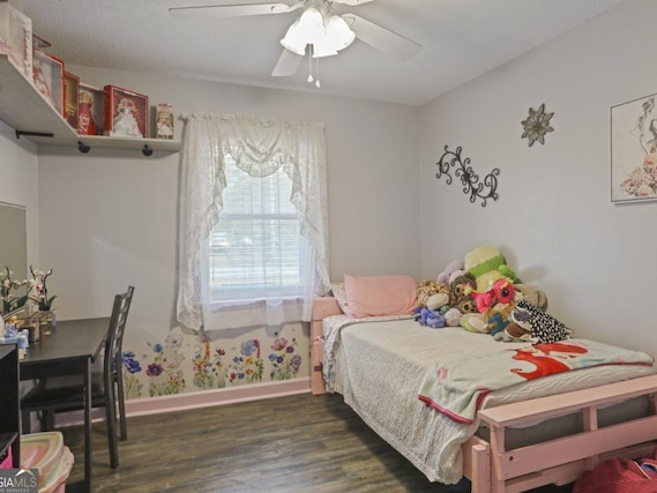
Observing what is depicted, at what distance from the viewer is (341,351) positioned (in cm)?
286

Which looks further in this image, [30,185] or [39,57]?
[30,185]

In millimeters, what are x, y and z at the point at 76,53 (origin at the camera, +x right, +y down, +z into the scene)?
(-1608, -1232, 2611)

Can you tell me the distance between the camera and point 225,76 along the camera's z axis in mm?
3024

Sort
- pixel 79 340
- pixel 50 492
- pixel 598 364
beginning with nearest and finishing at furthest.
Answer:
pixel 50 492, pixel 598 364, pixel 79 340

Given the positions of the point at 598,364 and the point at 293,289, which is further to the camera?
the point at 293,289

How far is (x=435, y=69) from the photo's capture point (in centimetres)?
292

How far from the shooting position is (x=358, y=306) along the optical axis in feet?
10.1

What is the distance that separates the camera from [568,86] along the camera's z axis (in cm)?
237

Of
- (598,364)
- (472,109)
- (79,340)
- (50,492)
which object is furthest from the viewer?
(472,109)

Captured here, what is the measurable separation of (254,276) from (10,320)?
1531 millimetres

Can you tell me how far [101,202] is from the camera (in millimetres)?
2882

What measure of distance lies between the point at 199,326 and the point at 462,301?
6.31ft

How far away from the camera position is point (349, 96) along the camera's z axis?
348cm

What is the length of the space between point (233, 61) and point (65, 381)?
7.25ft

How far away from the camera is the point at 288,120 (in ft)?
10.7

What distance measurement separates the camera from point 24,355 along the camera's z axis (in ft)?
6.00

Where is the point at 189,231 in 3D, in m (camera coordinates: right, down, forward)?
(-1.02, -0.11, 3.00)

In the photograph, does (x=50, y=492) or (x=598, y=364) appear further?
(x=598, y=364)

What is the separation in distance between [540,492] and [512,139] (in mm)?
2108

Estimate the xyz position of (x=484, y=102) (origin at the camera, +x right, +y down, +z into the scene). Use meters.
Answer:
(1.16, -1.07, 3.00)

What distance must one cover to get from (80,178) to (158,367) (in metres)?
1.46

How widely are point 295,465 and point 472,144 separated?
101 inches
